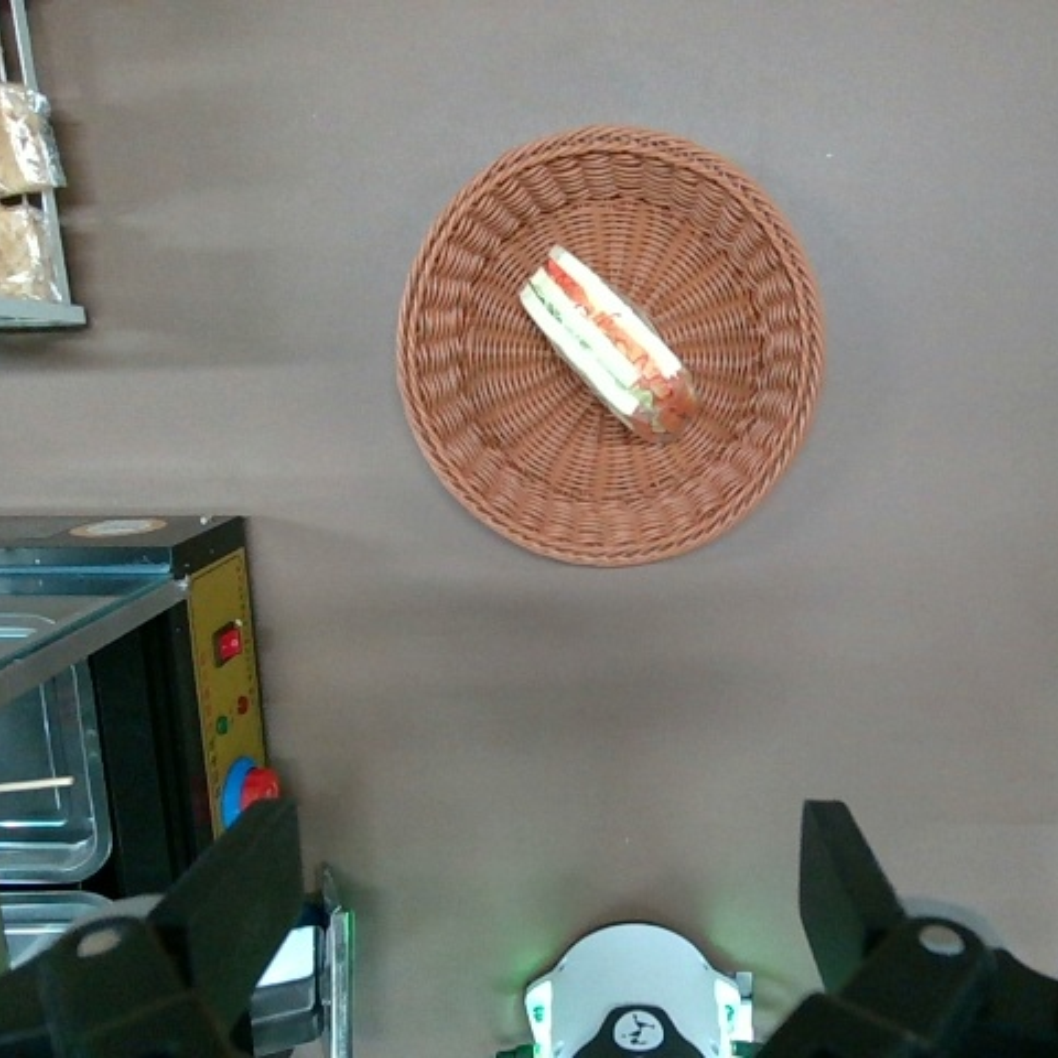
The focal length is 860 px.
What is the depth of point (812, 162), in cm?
61.2
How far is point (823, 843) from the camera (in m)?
0.130
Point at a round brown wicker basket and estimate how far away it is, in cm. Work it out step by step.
Location: (675, 230)
Edge pixels: (459, 498), (762, 194)
Size in the image = √((762 - 459)² + (498 - 194)²) = 429 px
Physical size ≈ 29.4 cm
Depth = focal length × physical size / size in the image = 860 × 29.4 / 429 = 58.9 cm
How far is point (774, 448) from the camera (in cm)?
60.8
